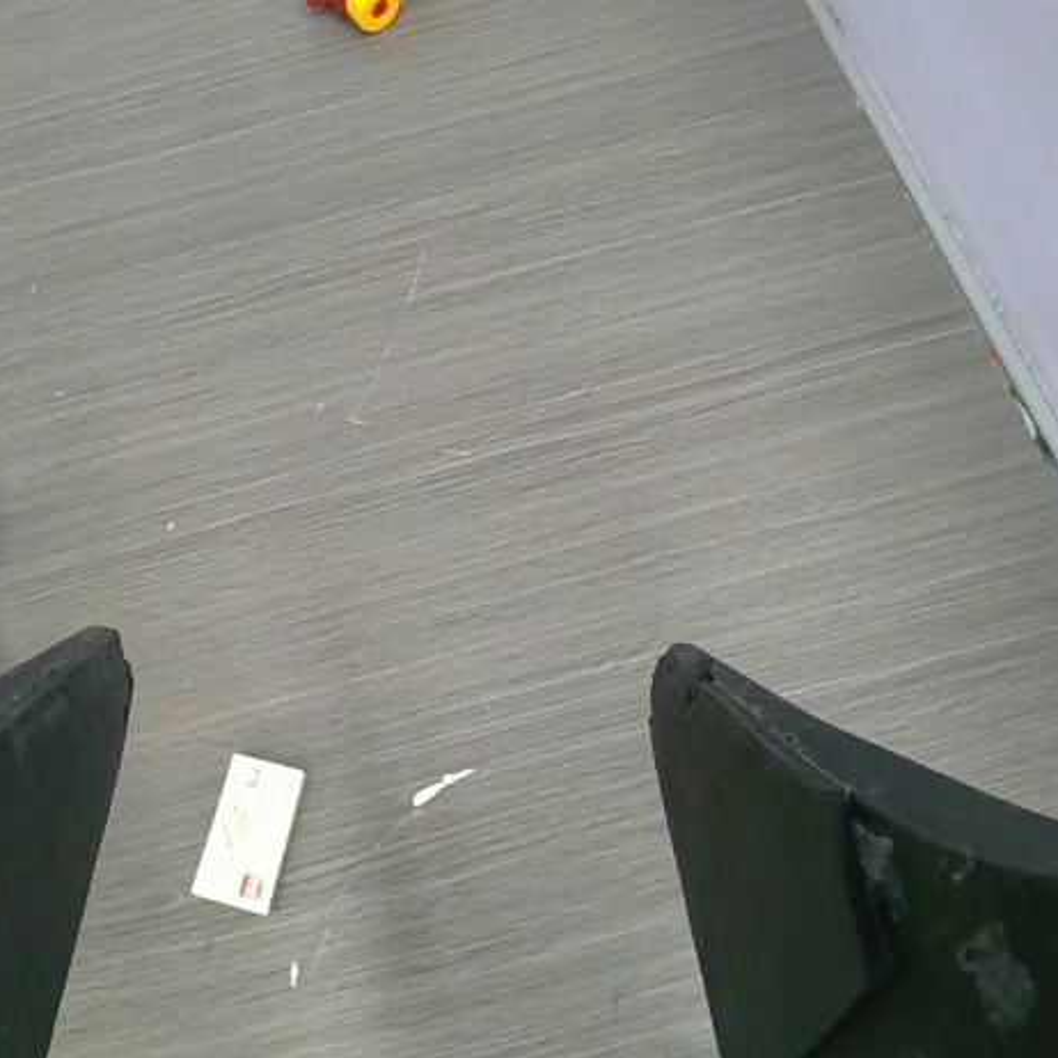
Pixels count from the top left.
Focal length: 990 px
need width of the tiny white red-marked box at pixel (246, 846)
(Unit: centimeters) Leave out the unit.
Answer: 3.0
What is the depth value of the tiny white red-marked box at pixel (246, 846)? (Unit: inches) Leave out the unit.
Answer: 14.7
